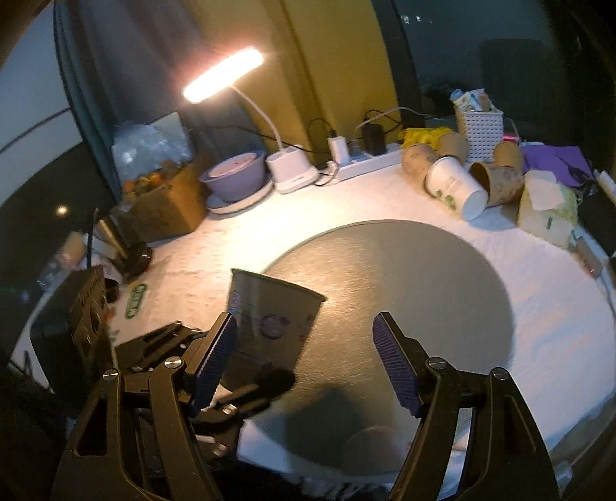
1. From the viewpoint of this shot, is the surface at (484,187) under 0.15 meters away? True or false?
false
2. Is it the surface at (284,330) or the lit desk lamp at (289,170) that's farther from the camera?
The lit desk lamp at (289,170) is further.
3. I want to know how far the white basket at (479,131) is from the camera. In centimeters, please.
It's about 34 centimeters away.
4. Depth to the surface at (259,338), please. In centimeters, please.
The camera is 13 centimeters from the surface at (259,338).
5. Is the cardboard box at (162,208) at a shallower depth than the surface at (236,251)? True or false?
false
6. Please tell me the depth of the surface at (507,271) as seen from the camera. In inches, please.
8 inches, roughly.
